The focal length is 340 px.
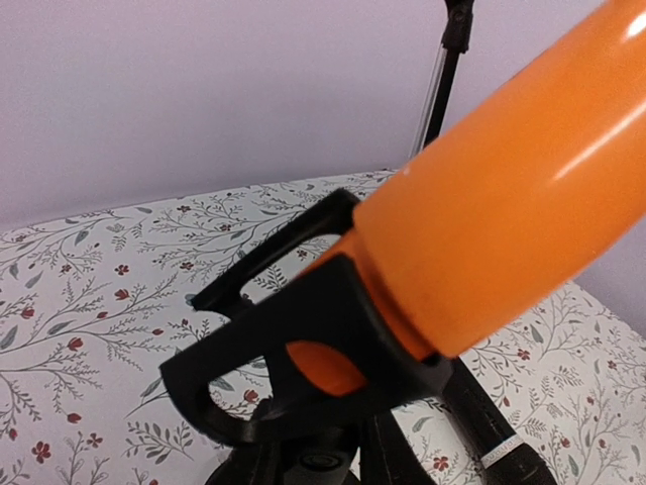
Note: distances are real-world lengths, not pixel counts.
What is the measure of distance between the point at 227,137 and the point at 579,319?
59.7 centimetres

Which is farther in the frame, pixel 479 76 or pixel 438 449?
pixel 479 76

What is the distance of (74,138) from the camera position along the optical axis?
14.30 inches

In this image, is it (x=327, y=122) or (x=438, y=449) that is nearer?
(x=438, y=449)

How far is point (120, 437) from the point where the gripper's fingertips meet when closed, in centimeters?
19.6

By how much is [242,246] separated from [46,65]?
1.140ft

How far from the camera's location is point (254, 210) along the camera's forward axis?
1.584ft

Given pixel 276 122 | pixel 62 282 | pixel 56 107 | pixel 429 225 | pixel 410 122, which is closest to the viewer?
pixel 429 225

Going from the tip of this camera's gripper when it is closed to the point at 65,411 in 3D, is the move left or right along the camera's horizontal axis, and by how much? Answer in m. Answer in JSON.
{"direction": "left", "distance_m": 0.195}

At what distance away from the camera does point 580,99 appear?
3.6cm

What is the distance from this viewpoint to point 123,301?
0.298 m

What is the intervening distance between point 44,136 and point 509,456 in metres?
0.593

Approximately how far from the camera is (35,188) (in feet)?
1.176

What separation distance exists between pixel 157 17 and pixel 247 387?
0.437m

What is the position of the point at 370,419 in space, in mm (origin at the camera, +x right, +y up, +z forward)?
(12, -43, 74)

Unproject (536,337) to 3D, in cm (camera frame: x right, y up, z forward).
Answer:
(26.6, -12.3, 35.3)

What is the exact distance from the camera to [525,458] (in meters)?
0.183

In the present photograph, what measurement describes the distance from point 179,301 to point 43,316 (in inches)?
5.67

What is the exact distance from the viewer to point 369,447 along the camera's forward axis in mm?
65

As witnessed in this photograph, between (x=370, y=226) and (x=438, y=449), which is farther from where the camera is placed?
(x=438, y=449)

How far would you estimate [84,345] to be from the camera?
0.245 meters

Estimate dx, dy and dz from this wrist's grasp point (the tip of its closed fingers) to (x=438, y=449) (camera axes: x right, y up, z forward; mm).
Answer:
(94, -117, 135)

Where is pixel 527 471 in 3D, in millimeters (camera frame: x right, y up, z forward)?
(147, -165, 174)

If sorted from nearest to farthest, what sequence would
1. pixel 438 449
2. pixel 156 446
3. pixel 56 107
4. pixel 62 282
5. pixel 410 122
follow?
pixel 156 446 → pixel 438 449 → pixel 62 282 → pixel 56 107 → pixel 410 122

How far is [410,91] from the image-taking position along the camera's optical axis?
65.8cm

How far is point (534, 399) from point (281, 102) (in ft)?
1.737

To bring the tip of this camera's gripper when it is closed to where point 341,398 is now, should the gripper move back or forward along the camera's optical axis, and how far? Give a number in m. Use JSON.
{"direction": "back", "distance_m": 0.042}
